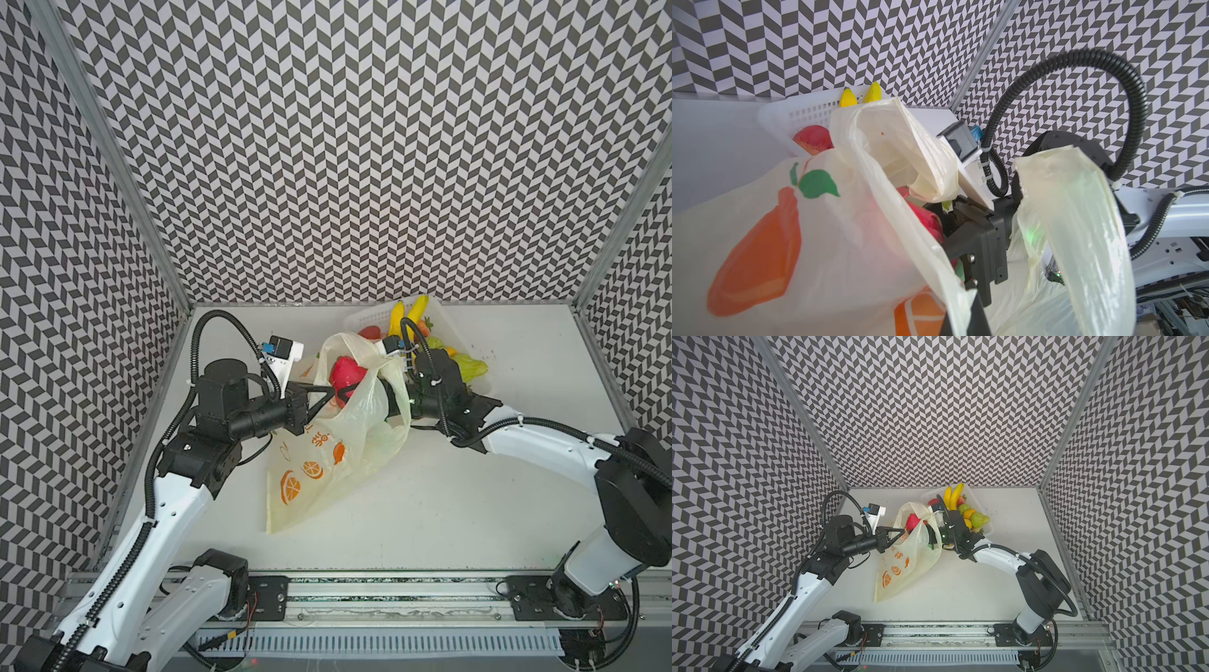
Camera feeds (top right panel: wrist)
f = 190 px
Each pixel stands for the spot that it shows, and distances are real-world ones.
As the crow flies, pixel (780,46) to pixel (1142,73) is 34.7 in.
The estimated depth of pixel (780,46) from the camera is 14.9 in.
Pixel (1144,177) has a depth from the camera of 23.2 in.
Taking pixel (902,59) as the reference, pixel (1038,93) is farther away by 5.0 in.
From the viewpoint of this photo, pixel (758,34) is 13.7 in away.
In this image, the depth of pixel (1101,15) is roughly 21.4 in.
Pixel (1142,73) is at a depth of 20.9 in.
